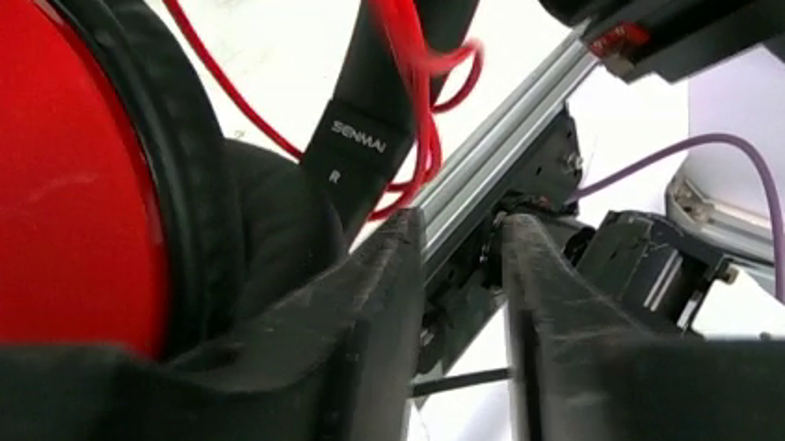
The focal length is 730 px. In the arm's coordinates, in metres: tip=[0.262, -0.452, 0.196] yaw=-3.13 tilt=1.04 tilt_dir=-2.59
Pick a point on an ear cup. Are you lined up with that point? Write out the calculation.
Ear cup: pixel (19, 159)
Spot straight below the gripper: (308, 170)
Gap right in the image ≈ -0.074 m
Gap up in the image ≈ 0.044 m
Image right, in the arm's axes = (cos(yaw), sin(yaw)) = (cos(-3.13), sin(-3.13)) = (-1.000, -0.012)
Image up, in the arm's axes = (-sin(yaw), cos(yaw)) = (0.012, -1.000)
Move = gap right × image right + gap up × image up = -0.074 × (-1.000, -0.012) + 0.044 × (0.012, -1.000) = (0.075, -0.043) m
Target = tip + move = (0.262, -0.452) + (0.075, -0.043) = (0.337, -0.495) m
Length of the move = √(0.075² + (-0.043)²) = 0.086 m
Lined up (within 0.02 m)? 0.086 ≥ 0.02, so no
